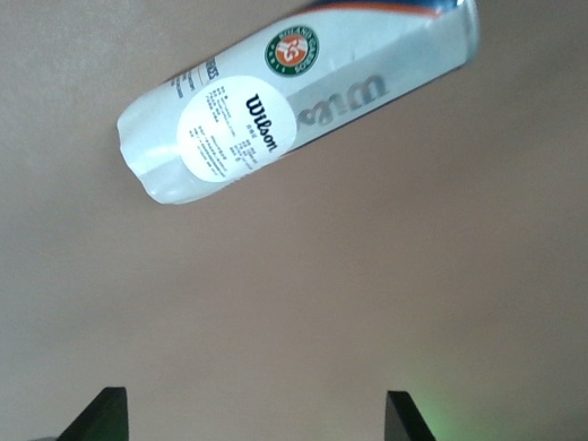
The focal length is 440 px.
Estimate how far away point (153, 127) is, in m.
0.255
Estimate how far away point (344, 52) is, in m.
0.233
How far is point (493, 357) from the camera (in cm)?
47.9
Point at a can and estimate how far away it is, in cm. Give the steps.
Location: (386, 33)
Edge pixels: (272, 24), (328, 132)
Size in pixels = sqrt((328 - 272)**2 + (132 - 24)**2) = 122 px
True size ~ 6.8 cm
Depth = focal length * true size / size in pixels = 440 * 6.8 / 122 = 24.5 cm
